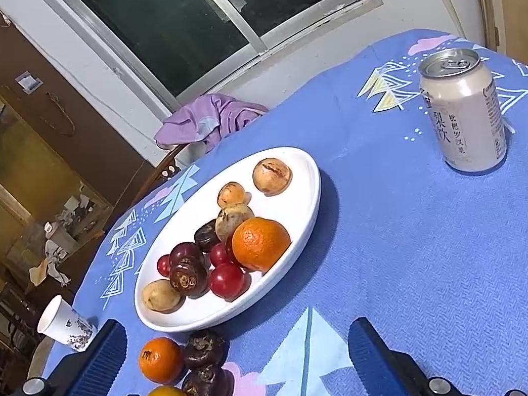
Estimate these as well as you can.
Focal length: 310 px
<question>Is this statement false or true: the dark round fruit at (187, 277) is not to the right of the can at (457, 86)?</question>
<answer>True.</answer>
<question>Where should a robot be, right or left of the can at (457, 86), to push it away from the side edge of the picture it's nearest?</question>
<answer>Right.</answer>
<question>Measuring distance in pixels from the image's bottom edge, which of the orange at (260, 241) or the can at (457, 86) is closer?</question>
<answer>The orange.</answer>
